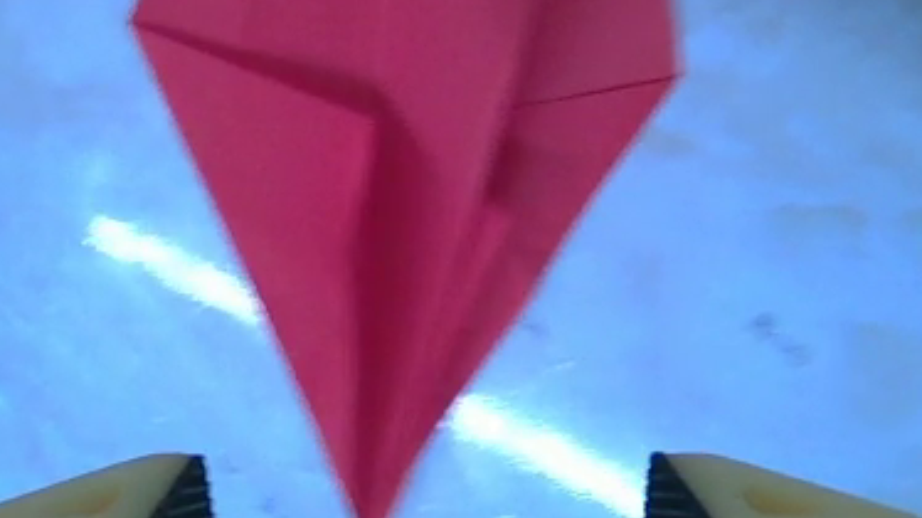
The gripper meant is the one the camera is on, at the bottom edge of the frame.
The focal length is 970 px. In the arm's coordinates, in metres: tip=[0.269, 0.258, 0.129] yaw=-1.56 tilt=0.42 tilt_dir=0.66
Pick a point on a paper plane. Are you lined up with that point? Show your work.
Paper plane: pixel (400, 50)
Going straight down, the gripper lands at: (571, 230)
Offset right in the image ≈ -0.036 m
Offset up in the image ≈ 0.038 m
Image right, in the arm's axes = (cos(yaw), sin(yaw)) = (cos(-1.56), sin(-1.56)) = (0.011, -1.000)
Image up, in the arm's axes = (-sin(yaw), cos(yaw)) = (1.000, 0.011)
Move = offset right × image right + offset up × image up = -0.036 × (0.011, -1.000) + 0.038 × (1.000, 0.011) = (0.038, 0.036) m
Goal = tip + move = (0.269, 0.258) + (0.038, 0.036) = (0.307, 0.294) m
Length of the move = √(0.038² + 0.036²) = 0.052 m
Lined up (within 0.02 m)? 0.052 ≥ 0.02, so no
